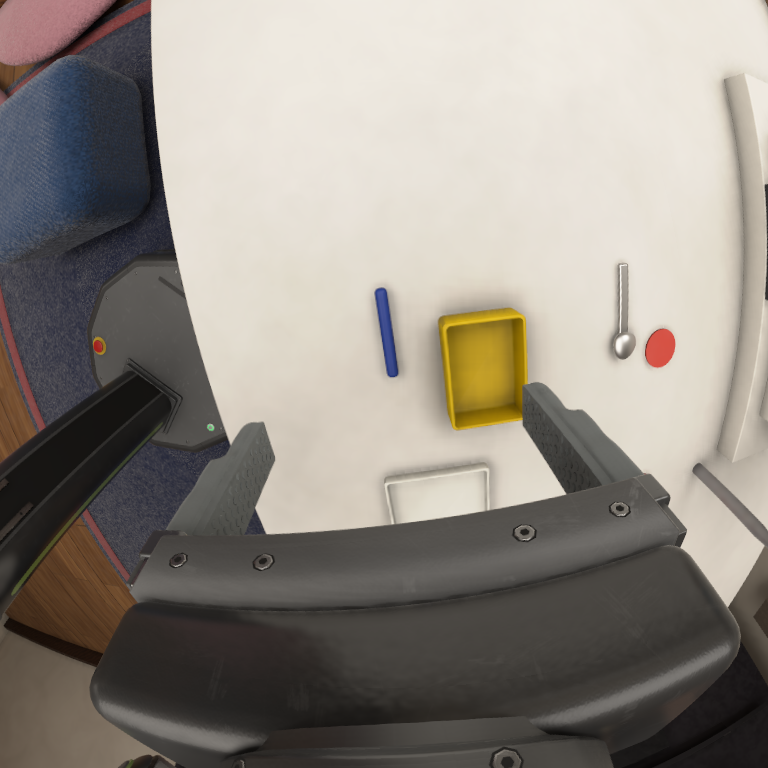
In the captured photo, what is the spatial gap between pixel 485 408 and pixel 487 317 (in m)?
0.09

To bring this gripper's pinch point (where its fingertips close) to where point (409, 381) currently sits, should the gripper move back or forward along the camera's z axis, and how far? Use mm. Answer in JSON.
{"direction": "forward", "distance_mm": 164}

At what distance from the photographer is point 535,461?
358 millimetres

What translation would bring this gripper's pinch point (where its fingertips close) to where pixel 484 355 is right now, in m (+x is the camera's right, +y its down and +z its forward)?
(0.079, -0.041, 0.152)

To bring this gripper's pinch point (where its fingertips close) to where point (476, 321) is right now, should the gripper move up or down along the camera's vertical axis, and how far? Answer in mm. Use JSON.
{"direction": "up", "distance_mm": 63}

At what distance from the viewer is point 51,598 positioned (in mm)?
1746

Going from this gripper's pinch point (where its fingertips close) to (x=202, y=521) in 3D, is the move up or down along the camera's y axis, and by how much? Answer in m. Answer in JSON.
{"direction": "down", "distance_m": 0.024}

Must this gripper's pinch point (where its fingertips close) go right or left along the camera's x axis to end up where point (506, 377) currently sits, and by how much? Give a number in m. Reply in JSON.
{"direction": "right", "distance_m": 0.101}

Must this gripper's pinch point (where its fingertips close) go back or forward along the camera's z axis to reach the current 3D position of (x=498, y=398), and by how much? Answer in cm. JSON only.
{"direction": "forward", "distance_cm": 16.7}

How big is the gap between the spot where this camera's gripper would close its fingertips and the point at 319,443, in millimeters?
201

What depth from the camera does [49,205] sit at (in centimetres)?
56.6

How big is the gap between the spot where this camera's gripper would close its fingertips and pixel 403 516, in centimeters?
24.6

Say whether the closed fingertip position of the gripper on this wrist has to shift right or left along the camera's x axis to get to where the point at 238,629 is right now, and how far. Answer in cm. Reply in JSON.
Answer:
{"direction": "left", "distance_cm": 2.9}

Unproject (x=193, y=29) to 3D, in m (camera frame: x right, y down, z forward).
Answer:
(-0.164, -0.306, 0.205)

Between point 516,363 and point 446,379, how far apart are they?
0.06 metres

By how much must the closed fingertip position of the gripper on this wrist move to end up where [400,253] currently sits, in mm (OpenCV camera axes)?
(8, -118, 124)

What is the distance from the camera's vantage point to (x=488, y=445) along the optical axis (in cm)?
35.1

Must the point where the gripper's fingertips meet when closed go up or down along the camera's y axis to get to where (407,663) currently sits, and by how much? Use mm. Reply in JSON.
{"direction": "down", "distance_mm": 22}

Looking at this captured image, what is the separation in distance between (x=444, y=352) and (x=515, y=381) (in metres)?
0.08

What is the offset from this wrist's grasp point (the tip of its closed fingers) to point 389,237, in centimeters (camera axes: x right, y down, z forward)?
(0.0, -12.9, 12.0)
